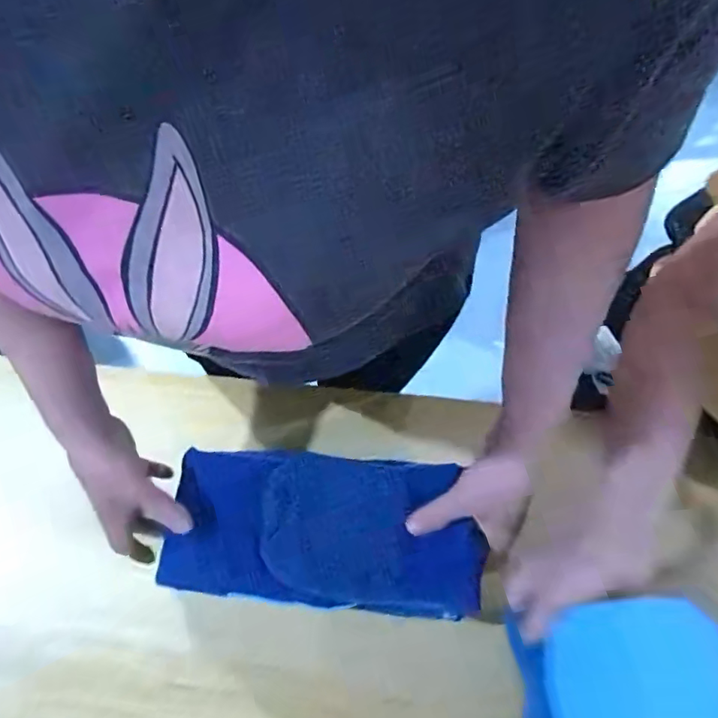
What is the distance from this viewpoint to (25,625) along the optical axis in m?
0.584

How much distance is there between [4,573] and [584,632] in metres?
0.625

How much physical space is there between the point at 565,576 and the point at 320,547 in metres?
0.202

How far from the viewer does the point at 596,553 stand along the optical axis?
0.433m

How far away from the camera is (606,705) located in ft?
1.313

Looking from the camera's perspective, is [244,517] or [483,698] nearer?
[244,517]

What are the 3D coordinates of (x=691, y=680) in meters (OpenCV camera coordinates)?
(0.225, 0.220, 0.387)

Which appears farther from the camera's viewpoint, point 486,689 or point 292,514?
point 486,689

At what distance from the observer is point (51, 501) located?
66.1cm

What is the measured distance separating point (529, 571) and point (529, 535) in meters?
0.029

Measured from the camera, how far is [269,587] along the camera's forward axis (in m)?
0.450

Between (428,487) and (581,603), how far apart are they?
146 millimetres

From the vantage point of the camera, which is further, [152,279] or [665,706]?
[665,706]

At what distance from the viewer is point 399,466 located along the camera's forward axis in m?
0.511

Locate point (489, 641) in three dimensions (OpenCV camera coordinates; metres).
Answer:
(0.143, 0.319, 0.617)

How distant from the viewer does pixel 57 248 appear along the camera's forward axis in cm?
20.6

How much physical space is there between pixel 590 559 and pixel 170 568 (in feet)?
1.163

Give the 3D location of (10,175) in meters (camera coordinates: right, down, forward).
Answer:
(-0.130, -0.068, 0.179)

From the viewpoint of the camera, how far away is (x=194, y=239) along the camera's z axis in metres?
0.201

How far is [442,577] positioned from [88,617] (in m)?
0.441

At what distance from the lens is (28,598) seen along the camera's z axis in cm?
59.9

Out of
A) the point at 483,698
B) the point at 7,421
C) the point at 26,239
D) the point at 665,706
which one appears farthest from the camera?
the point at 7,421

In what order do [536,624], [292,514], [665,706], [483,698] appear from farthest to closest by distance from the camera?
[483,698] → [292,514] → [536,624] → [665,706]
